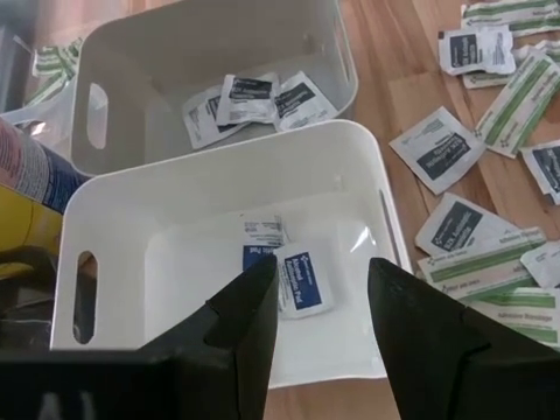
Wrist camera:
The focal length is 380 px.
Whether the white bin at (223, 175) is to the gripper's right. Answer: No
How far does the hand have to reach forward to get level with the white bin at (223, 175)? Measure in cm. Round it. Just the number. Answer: 15
